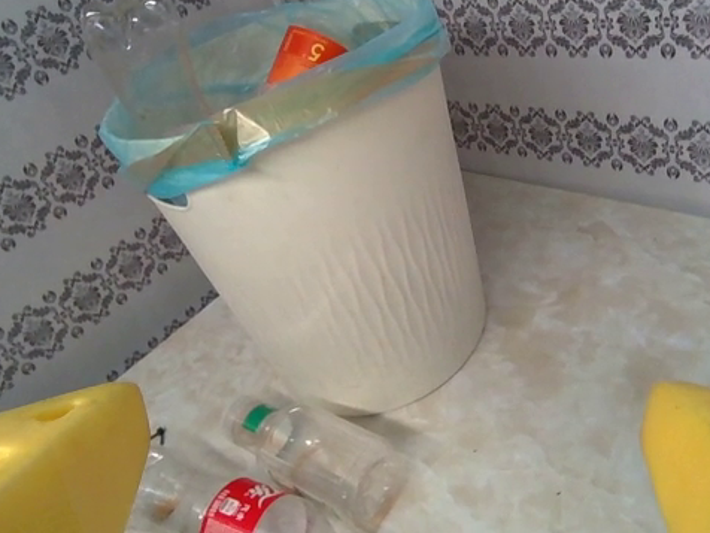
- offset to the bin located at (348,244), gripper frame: left by 1.2 inches, down by 5.4 inches and forward by 11.0 inches
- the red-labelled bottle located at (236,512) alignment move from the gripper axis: left by 4.2 inches and down by 11.8 inches
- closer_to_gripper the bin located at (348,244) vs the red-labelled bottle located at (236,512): the bin
